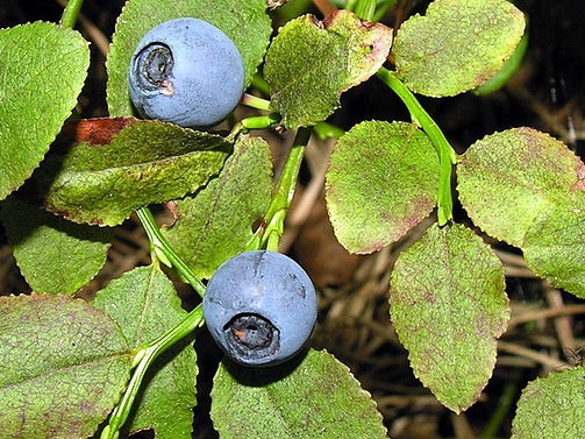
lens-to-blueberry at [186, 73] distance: 10 cm
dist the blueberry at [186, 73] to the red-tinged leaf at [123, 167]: 1 cm
